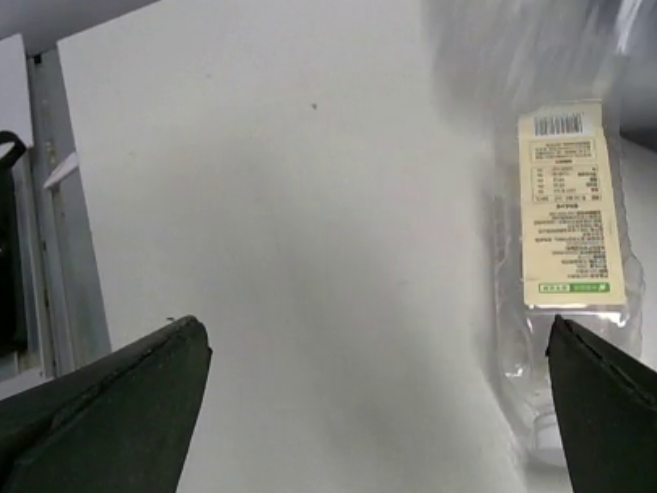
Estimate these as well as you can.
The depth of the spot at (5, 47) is 711 mm.
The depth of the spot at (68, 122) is 634 mm.
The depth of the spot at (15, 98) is 657 mm.
